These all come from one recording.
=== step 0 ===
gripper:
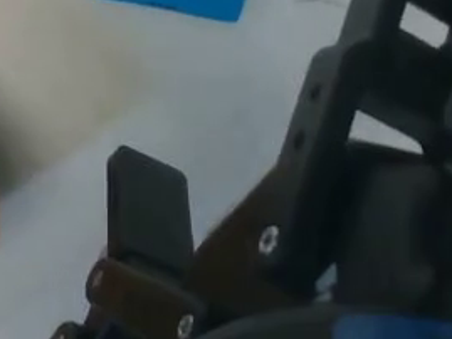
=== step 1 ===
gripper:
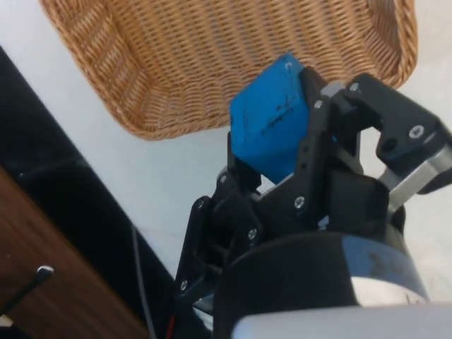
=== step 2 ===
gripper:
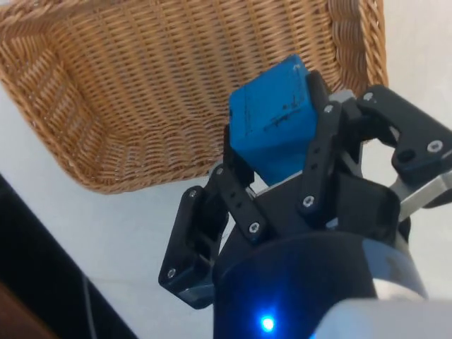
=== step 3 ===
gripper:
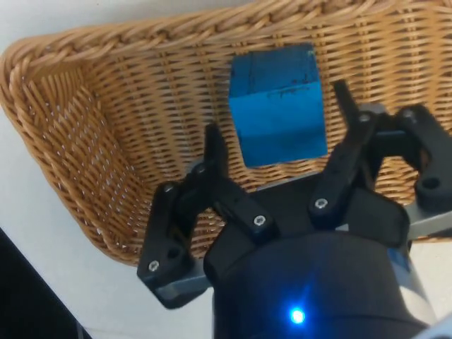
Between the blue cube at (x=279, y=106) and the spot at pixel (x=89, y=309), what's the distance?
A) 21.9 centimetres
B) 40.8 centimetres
B)
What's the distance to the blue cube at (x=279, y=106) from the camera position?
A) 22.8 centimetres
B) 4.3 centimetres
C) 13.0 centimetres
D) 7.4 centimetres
A)
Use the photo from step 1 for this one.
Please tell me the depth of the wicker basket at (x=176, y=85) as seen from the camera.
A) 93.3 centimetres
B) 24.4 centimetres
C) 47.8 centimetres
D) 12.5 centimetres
C)
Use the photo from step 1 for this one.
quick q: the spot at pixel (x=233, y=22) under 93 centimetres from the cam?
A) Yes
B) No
A)
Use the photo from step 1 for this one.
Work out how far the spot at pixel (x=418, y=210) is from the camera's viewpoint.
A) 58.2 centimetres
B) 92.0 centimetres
A)
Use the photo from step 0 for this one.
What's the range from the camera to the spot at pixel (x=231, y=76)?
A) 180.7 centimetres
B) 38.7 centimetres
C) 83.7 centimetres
B)
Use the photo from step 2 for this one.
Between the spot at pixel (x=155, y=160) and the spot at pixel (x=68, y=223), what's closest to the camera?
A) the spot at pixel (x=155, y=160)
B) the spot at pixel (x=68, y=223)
A)
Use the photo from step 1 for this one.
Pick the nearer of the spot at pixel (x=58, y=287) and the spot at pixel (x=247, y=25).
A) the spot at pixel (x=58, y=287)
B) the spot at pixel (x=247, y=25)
B)
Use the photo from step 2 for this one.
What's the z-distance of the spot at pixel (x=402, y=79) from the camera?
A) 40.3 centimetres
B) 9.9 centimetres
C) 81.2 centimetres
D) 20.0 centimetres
A)
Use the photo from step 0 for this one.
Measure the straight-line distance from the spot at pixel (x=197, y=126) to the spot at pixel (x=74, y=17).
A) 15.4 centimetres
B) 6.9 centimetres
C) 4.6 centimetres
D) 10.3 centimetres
B)
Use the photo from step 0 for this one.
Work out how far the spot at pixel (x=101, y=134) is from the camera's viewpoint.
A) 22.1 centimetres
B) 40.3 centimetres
B)
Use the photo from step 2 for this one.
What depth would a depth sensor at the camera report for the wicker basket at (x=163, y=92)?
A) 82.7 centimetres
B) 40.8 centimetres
B)
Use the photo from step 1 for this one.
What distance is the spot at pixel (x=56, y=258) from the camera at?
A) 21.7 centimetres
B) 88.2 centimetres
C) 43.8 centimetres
B)
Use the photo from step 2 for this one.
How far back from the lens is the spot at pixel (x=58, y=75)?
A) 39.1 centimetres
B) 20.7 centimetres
A)
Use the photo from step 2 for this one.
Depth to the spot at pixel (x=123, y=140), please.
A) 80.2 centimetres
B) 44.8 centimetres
B)
